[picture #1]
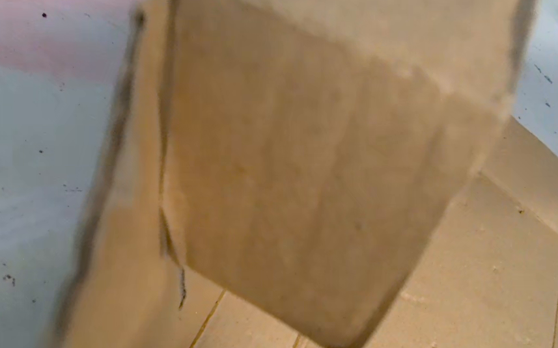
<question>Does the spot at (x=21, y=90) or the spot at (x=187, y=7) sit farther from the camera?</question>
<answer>The spot at (x=21, y=90) is the more distant one.</answer>
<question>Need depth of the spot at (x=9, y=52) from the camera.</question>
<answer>Approximately 21.3cm.</answer>
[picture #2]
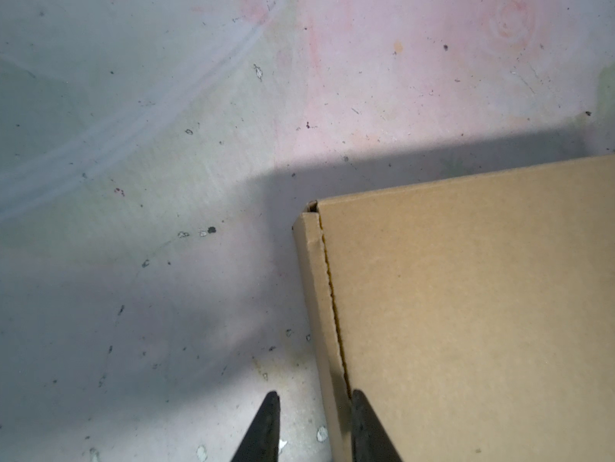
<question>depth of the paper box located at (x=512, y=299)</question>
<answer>It's roughly 11.1cm from the lens.</answer>
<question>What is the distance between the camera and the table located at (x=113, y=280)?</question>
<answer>That's 12.4cm.</answer>
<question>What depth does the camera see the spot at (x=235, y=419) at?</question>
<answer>Around 12.4cm.</answer>
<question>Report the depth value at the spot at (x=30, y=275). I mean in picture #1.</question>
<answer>The spot at (x=30, y=275) sits about 16.6cm away.</answer>
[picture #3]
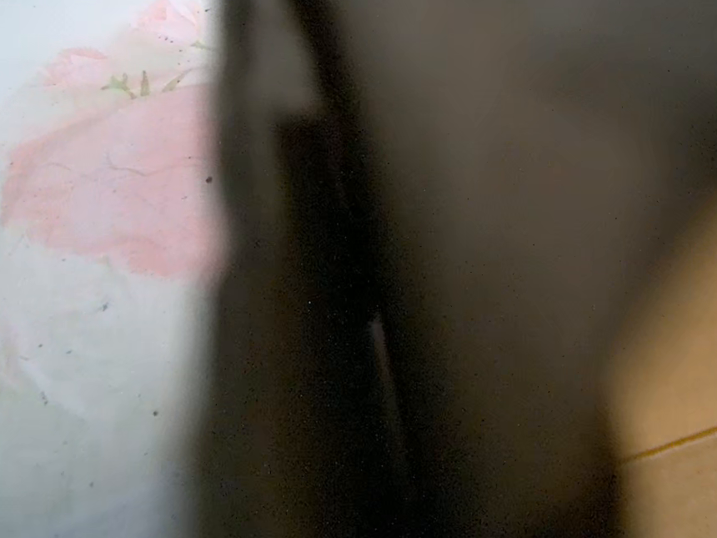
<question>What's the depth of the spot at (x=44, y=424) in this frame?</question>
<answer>17.1cm.</answer>
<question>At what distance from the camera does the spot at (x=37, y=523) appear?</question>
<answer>16.1cm, roughly.</answer>
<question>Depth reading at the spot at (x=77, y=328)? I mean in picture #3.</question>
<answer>About 18.2cm from the camera.</answer>
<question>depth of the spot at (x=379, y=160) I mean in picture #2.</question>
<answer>It's about 15.4cm away.</answer>
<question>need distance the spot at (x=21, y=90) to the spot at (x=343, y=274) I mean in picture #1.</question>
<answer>Around 19.5cm, point to point.</answer>
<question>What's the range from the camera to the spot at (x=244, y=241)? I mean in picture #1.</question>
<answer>6.6cm, roughly.</answer>
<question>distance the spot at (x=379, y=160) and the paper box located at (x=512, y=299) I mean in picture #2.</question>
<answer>Roughly 9.3cm in a straight line.</answer>
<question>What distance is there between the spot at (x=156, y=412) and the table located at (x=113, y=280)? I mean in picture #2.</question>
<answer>approx 6.3cm</answer>
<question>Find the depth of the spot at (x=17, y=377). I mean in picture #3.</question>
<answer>Around 17.9cm.</answer>
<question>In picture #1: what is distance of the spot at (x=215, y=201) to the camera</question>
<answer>Maybe 6.4cm.</answer>
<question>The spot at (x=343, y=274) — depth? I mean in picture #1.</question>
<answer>The spot at (x=343, y=274) sits about 6.1cm away.</answer>
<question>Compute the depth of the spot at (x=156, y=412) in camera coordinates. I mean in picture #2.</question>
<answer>It's 12.0cm away.</answer>
